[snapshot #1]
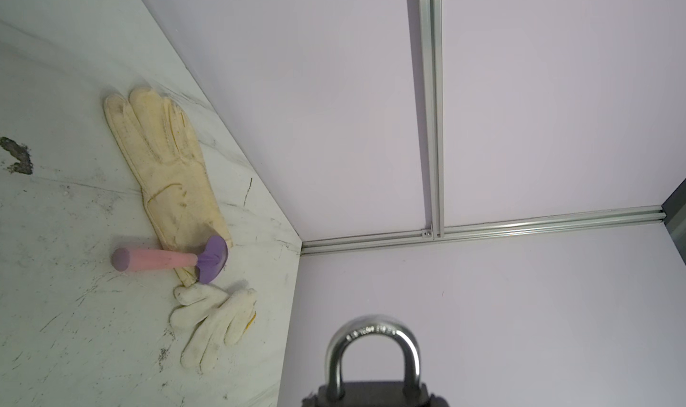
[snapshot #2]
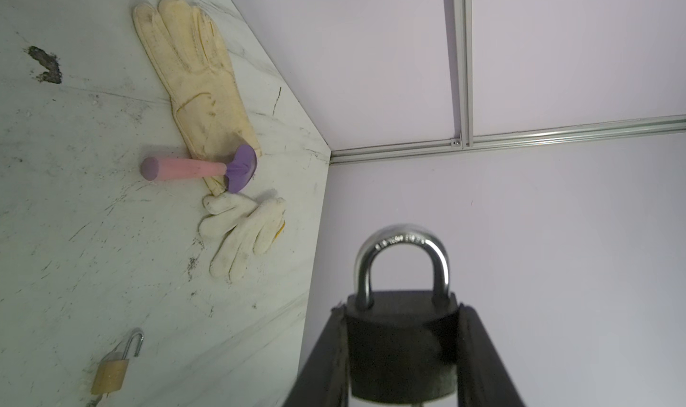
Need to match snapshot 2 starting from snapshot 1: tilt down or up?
Down.
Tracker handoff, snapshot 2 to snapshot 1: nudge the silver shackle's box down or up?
Down.
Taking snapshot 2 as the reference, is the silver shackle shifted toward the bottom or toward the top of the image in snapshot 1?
Toward the bottom.
